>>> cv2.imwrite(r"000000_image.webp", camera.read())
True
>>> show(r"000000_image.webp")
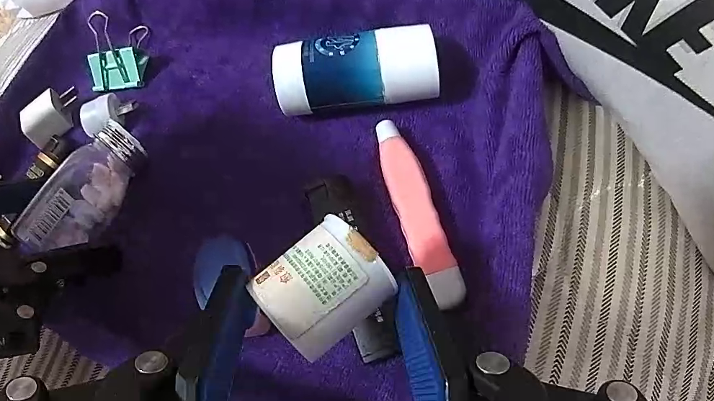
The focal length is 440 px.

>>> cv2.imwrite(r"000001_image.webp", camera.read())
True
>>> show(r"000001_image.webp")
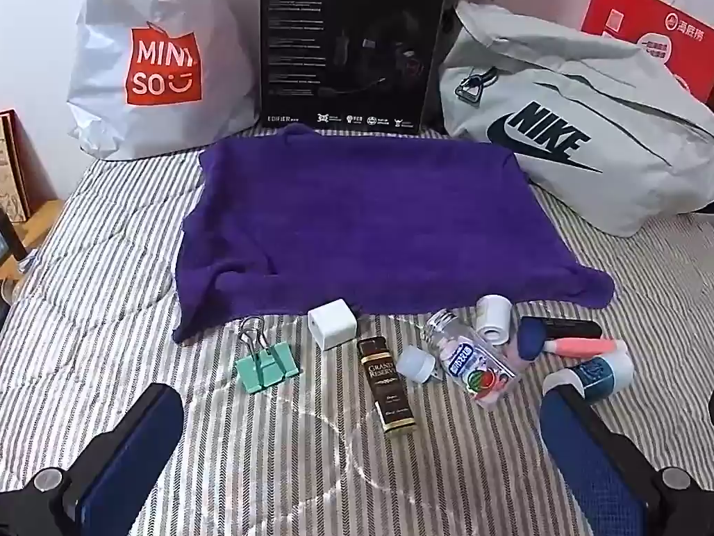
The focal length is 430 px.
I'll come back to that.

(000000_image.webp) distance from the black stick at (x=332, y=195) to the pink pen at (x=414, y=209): 3.5cm
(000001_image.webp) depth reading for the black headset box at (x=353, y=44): 45.0cm
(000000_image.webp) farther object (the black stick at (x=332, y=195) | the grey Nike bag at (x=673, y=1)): the black stick
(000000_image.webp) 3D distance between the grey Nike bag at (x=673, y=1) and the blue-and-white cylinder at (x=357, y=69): 13.5cm
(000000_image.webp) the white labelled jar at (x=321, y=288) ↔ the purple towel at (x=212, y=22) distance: 20.9cm
